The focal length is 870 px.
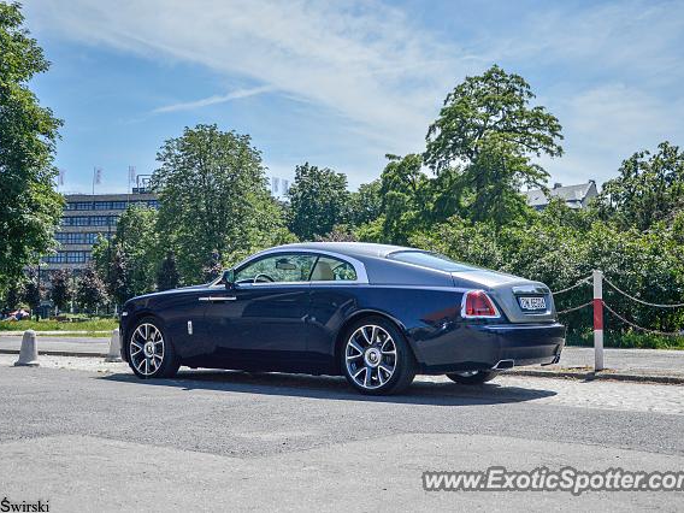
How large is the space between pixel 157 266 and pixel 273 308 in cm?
6763

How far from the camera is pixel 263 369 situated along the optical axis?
9.47m

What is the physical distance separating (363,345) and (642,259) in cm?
1373

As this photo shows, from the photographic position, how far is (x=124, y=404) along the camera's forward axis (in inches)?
306

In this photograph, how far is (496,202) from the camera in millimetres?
49138

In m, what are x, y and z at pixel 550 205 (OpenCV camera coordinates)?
(13.25, -3.25, 55.52)

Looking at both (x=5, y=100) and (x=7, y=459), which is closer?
(x=7, y=459)

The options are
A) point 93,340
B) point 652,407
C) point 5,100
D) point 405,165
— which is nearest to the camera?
point 652,407

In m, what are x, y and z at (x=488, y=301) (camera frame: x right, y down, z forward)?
(1.39, 0.43, 8.33)

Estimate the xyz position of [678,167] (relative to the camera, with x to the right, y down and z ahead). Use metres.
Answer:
(23.61, -6.21, 61.52)

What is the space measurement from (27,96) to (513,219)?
26.4 m

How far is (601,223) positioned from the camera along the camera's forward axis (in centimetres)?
2334

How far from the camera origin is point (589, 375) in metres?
10.3

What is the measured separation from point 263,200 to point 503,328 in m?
62.6

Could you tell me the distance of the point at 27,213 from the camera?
114ft

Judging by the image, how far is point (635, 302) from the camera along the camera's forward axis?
19.9 m

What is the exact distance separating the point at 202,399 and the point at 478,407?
8.41ft

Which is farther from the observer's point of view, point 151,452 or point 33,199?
point 33,199

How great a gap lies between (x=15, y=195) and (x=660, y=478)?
32814mm

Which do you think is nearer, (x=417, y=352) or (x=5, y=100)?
(x=417, y=352)

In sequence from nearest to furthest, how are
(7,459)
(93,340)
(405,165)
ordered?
(7,459) < (93,340) < (405,165)

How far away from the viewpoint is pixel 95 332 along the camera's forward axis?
3236 cm

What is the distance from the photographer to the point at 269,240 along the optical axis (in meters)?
69.4
